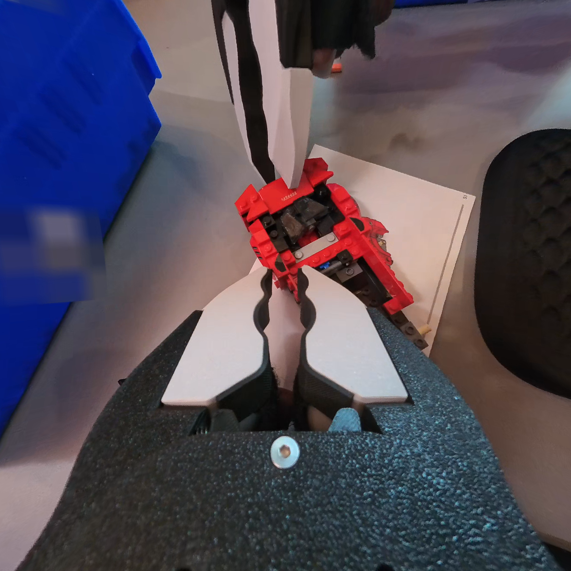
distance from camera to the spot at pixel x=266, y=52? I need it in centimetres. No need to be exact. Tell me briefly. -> The distance from the camera to the spot at pixel x=266, y=52 is 11cm.
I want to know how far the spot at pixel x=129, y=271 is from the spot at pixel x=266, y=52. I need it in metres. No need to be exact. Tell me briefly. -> The distance of the spot at pixel x=129, y=271 from the spot at pixel x=266, y=52 is about 0.16m.
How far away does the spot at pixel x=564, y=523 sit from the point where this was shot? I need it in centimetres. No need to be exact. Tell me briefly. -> In camera coordinates, the spot at pixel x=564, y=523 has a depth of 12cm.
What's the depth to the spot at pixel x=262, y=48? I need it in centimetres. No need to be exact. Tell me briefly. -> The camera is separated from the spot at pixel x=262, y=48 by 11cm.
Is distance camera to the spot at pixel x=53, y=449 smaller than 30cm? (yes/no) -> yes
